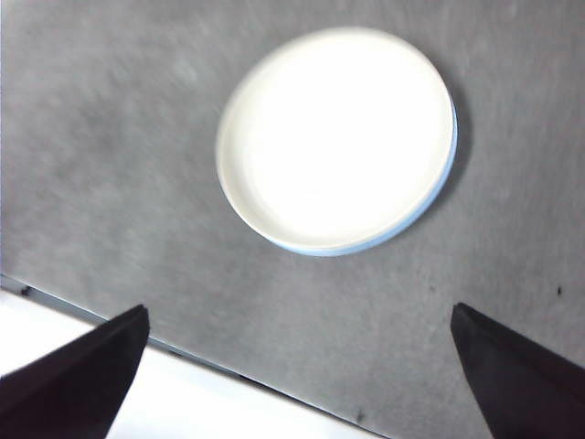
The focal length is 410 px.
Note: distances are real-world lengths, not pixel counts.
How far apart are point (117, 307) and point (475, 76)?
39.4cm

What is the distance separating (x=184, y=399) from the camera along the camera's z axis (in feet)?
1.158

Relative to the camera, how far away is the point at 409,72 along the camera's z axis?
35.1 centimetres

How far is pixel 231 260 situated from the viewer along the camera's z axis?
37.9 centimetres

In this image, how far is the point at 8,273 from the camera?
0.487 metres

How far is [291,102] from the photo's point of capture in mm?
395

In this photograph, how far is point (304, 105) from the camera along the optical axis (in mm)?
391

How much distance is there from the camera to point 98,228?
454 mm

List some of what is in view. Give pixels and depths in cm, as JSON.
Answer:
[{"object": "white plate", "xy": [334, 137], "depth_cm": 37.6}, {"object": "blue plate", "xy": [445, 170], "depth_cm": 31.1}]

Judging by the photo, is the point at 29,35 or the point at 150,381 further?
the point at 29,35

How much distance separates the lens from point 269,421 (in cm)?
32.1

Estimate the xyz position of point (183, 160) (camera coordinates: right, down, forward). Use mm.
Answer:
(-124, -61, 438)

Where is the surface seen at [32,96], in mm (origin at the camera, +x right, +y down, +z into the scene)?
(-375, -171, 580)

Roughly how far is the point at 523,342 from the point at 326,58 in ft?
1.138

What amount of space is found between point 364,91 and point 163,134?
0.227 metres

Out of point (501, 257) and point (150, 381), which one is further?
point (150, 381)

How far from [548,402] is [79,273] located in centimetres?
46.1

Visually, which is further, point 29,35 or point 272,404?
point 29,35
